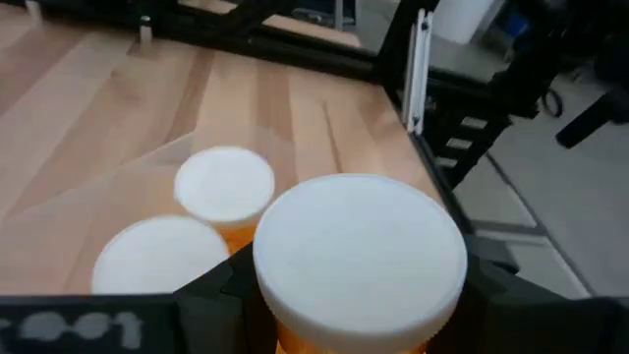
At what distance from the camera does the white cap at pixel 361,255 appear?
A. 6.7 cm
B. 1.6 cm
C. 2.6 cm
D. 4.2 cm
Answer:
A.
